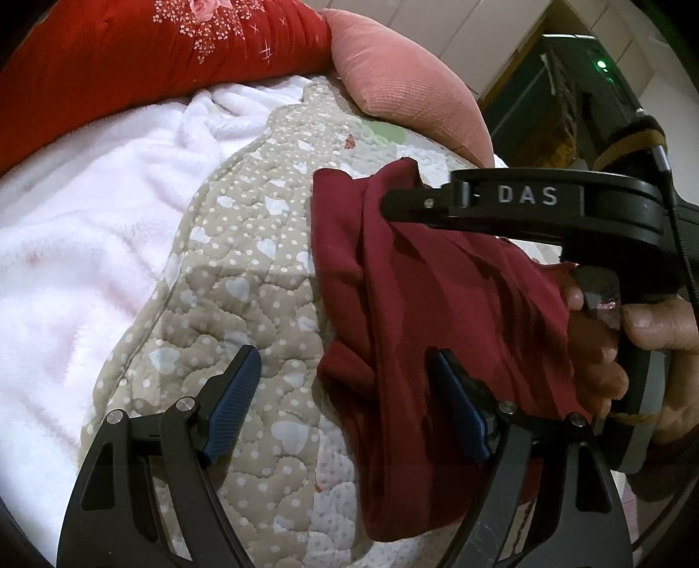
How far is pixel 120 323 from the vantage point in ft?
0.282

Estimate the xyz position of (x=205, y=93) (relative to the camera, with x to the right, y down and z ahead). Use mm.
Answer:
(-157, -215, 213)

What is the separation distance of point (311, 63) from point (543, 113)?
3.065 metres

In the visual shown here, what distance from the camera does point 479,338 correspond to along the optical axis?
132mm

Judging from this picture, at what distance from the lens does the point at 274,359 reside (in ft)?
0.366

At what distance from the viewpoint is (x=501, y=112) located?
219.3 cm

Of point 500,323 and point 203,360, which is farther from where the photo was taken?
point 500,323

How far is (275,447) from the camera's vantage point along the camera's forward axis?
0.288 feet

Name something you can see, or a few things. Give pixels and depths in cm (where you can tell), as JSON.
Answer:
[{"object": "dark red small garment", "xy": [437, 315], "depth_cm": 13.1}, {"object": "white fleece blanket", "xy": [88, 227]}, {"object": "quilted heart-pattern blanket", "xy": [245, 306], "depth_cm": 11.8}]

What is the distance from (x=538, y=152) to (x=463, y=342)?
3034mm

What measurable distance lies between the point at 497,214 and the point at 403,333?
0.068 metres

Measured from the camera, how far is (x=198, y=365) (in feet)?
0.303

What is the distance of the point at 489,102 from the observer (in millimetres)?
1936

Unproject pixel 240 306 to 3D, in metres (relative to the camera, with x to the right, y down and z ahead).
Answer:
(-0.048, 0.009, 0.116)

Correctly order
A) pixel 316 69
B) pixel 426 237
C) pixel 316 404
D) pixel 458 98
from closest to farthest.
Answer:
pixel 316 404, pixel 426 237, pixel 458 98, pixel 316 69

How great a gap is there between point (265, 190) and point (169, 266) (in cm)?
8.8

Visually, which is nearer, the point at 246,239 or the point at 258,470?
the point at 258,470

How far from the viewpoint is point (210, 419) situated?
0.215ft
